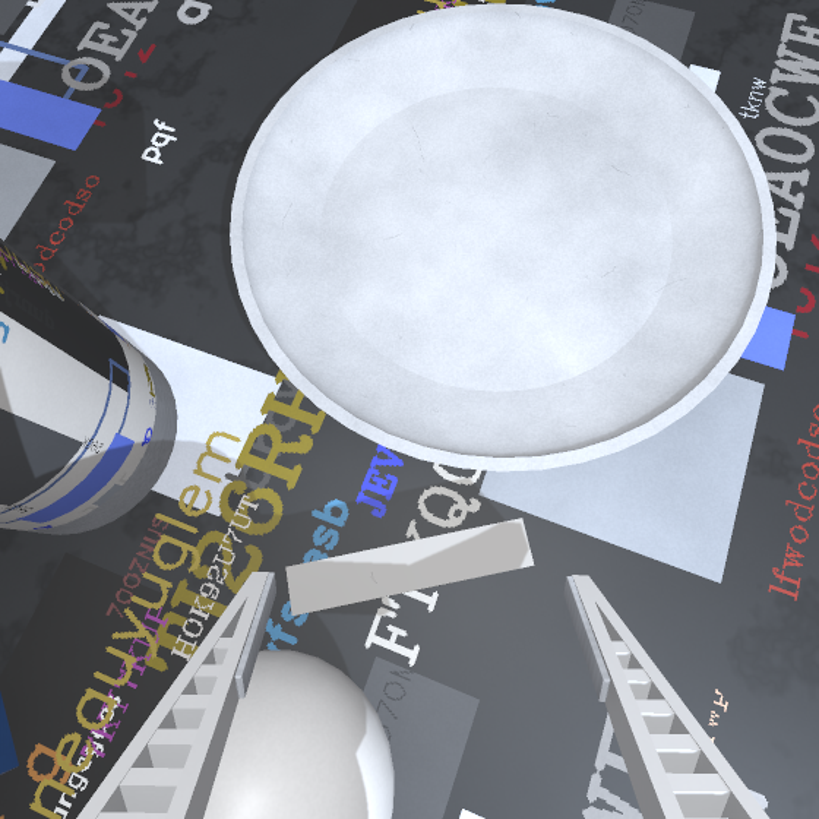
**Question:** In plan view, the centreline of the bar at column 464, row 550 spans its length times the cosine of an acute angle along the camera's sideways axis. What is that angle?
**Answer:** Around 11°

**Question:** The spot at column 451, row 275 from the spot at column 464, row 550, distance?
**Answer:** Around 0.092 metres

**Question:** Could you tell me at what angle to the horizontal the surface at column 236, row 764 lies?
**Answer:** Around 23°

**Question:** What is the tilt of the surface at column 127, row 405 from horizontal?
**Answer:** Around 90°

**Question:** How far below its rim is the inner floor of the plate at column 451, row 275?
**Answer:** Around 0.011 metres

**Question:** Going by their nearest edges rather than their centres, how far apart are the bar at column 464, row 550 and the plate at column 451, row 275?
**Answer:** Around 0.014 metres

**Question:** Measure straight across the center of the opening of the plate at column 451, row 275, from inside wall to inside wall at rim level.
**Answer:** Around 0.165 metres

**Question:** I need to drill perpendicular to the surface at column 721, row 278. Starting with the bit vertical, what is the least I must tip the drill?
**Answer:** Around 23°

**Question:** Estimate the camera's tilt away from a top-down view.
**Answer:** Around 17°

